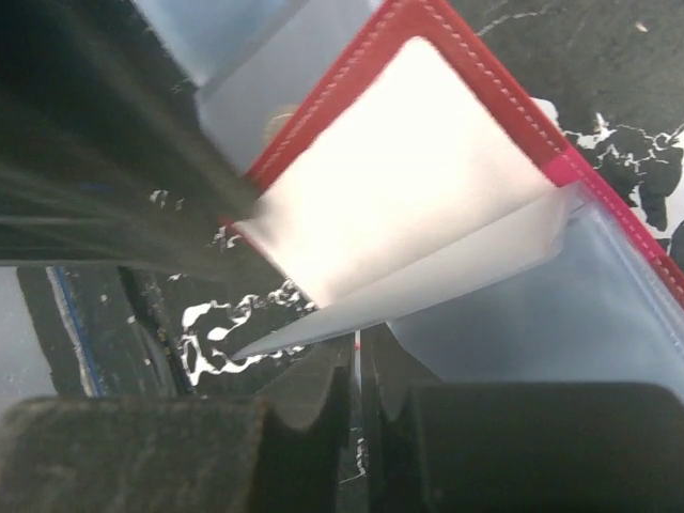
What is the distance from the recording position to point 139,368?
28.6 centimetres

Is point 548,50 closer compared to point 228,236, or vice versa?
point 548,50

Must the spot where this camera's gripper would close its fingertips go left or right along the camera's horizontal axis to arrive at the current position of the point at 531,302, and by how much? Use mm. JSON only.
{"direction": "right", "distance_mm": 57}

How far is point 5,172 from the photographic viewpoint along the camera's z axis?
9.3 cm

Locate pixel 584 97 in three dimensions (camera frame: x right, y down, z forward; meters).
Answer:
(0.070, -0.046, 0.131)

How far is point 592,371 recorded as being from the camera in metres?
0.140

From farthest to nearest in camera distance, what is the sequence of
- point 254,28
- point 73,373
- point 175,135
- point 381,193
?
1. point 73,373
2. point 254,28
3. point 381,193
4. point 175,135

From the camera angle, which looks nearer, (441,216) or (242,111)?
(441,216)

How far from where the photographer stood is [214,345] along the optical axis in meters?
0.239

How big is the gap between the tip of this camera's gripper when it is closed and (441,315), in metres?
0.033

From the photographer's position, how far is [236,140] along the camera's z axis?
0.606ft

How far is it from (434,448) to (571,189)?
0.114m

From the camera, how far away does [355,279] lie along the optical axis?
0.163 meters

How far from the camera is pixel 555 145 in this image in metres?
0.123

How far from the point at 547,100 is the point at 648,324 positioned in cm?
7.3

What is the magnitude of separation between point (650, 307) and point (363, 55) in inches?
4.34

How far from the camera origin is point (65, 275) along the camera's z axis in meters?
0.319

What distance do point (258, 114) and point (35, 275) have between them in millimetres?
255

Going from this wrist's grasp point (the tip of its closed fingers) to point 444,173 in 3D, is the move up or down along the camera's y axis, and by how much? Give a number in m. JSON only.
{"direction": "up", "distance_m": 0.046}

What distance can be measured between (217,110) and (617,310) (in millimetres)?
163

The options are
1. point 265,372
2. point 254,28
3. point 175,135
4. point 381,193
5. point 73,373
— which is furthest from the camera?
point 73,373

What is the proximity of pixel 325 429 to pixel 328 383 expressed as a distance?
10 mm

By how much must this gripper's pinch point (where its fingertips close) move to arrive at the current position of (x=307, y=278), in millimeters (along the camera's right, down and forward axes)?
(-18, -12, 23)

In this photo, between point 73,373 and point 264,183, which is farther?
point 73,373

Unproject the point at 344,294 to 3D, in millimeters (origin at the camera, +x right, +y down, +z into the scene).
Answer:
(1, 14, 166)

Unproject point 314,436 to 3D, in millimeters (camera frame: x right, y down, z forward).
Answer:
(-4, 24, 61)

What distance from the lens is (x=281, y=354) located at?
0.697 feet
